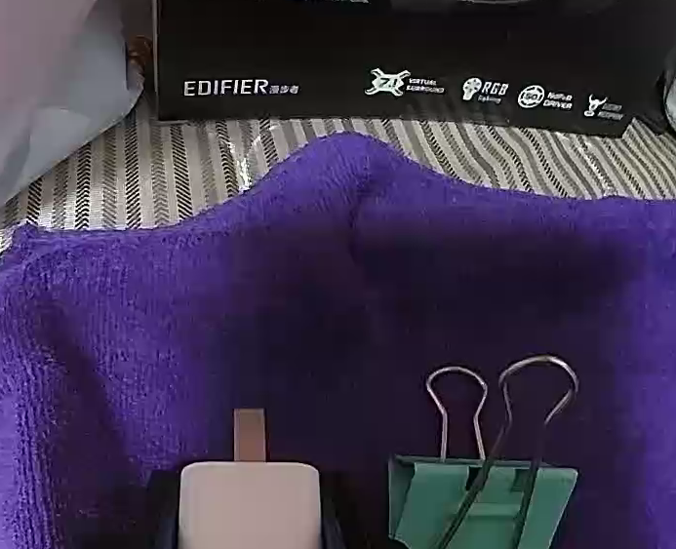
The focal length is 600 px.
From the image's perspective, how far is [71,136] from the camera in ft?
0.55

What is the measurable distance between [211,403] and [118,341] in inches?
0.94

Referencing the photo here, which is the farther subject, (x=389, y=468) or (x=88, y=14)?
(x=88, y=14)

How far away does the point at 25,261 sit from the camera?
117mm

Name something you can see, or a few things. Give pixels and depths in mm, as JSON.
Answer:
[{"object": "green binder clip", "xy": [480, 508], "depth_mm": 120}, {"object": "white charger plug", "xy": [249, 542], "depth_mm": 97}, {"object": "purple towel", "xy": [597, 294], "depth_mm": 172}]

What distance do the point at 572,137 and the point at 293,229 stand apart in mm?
175

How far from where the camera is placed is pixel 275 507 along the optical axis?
0.333 feet

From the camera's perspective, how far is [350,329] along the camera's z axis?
0.451ft

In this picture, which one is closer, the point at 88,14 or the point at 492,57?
the point at 88,14

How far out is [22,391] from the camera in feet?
0.32

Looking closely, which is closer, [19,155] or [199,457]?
[199,457]

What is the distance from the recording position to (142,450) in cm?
11.4

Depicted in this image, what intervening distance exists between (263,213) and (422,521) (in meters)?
0.08

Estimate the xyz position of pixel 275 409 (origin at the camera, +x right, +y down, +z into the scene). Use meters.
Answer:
(-0.014, 0.030, 0.130)

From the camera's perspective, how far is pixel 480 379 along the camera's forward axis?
0.15 meters

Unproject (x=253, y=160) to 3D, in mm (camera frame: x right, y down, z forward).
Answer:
(-28, -39, 198)

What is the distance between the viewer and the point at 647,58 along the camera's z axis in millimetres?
220

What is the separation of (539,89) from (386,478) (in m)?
0.17
